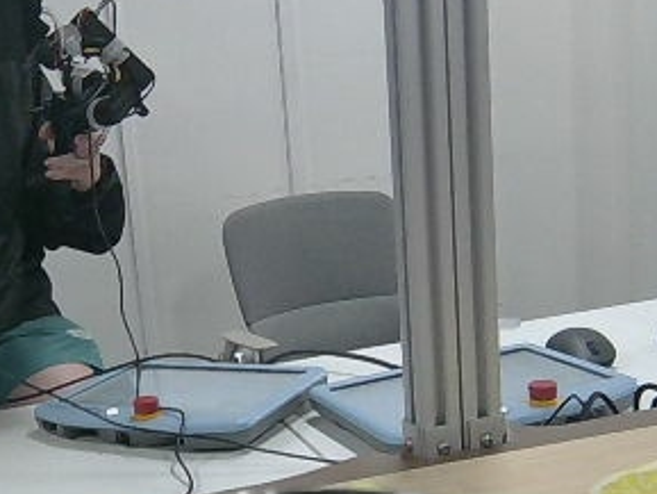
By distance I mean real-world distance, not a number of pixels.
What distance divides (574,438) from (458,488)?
147 mm

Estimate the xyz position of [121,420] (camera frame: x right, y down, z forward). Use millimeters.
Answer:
(-226, 189, 1133)

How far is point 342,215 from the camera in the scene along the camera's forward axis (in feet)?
7.90

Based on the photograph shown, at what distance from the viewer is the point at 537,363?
1.24 m

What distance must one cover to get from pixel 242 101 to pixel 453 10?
1.99 m

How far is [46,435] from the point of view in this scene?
120.4 cm

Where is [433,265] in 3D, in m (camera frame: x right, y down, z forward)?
(0.069, 0.013, 0.717)

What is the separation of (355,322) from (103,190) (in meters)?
1.01

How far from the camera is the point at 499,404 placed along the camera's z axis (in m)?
0.74

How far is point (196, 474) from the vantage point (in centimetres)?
103.8

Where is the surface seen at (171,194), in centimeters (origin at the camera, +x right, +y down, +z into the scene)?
(-38.9, -13.0, 261.9)

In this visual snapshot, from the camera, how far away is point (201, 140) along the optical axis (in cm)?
263.3

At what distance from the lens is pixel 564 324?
1544 mm

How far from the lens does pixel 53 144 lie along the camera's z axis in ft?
4.37

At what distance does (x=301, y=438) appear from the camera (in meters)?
1.13

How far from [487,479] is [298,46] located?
2.16 m
